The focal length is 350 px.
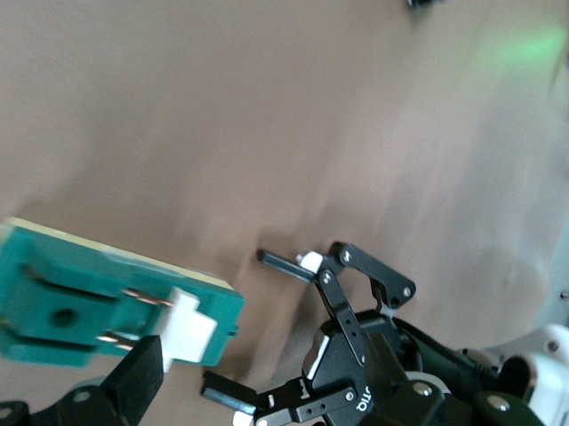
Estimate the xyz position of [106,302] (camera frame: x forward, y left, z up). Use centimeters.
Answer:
(14.3, 7.5, -3.7)

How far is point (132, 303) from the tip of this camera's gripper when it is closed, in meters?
0.064

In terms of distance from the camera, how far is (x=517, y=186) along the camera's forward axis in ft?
1.406

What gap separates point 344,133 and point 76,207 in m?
0.180

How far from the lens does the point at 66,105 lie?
6.24 inches

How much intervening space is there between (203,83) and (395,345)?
0.658 feet

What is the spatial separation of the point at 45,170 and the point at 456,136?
1.094ft

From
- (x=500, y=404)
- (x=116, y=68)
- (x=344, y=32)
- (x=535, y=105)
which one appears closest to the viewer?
(x=500, y=404)

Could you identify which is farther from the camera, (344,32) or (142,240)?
(344,32)

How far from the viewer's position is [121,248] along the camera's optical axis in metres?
0.185

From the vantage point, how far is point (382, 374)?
0.118 metres

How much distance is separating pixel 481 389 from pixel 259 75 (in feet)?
0.761

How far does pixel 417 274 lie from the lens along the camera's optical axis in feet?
1.135

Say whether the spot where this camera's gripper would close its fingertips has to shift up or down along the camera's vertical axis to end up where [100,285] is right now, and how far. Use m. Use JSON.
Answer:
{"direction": "up", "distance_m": 0.031}

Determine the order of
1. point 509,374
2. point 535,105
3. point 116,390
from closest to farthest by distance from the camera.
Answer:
point 116,390
point 509,374
point 535,105

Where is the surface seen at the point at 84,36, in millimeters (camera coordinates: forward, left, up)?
(157, 93, 82)

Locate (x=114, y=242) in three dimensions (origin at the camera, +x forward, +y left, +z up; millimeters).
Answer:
(183, 92, -15)

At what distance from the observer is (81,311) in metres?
0.137

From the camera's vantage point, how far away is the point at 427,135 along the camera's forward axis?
308mm

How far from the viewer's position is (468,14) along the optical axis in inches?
12.06

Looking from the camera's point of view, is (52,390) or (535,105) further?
(535,105)

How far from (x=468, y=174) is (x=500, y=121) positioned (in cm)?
7.6

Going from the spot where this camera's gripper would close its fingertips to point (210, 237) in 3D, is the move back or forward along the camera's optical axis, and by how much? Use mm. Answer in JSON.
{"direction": "forward", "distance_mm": 49}

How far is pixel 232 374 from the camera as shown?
0.245 metres

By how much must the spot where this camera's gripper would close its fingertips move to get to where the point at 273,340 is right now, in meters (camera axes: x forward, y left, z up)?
(0.096, -0.001, -0.036)

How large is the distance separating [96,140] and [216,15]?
93 millimetres
